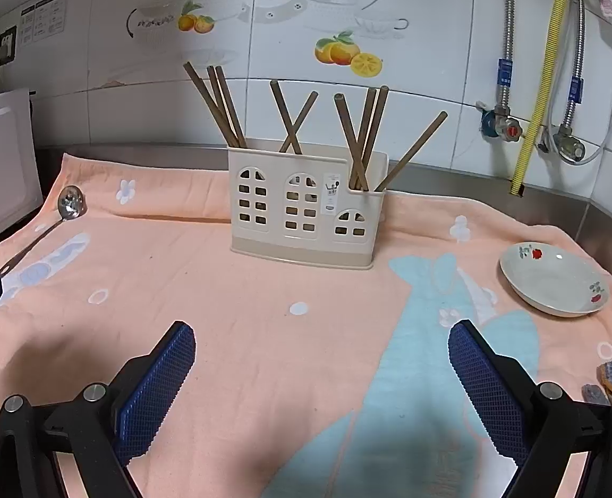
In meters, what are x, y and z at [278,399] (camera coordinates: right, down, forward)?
(-0.023, 0.123, 0.246)

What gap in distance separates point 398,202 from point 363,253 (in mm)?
118

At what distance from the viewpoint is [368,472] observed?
191 millimetres

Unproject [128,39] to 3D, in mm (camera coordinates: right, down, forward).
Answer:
(-311, -354, 416)

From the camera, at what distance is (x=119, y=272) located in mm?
373

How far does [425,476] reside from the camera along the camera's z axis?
0.184 m

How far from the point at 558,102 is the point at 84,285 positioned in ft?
2.427

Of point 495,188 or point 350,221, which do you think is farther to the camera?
point 495,188

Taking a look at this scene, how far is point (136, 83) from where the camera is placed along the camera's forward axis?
0.458 meters

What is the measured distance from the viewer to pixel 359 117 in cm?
45.7

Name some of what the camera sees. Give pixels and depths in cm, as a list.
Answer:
- white dish [554,279]: 38.9 cm
- metal slotted spoon [55,223]: 46.5 cm
- cream utensil holder [305,213]: 39.3 cm

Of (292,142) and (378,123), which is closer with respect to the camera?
(378,123)

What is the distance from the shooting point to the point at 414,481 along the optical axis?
181mm

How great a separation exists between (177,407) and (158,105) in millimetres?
467

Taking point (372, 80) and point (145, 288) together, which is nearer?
point (145, 288)

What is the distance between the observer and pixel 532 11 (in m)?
0.320

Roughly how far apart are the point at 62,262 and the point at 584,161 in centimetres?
85.2

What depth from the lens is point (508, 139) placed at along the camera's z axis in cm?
37.2
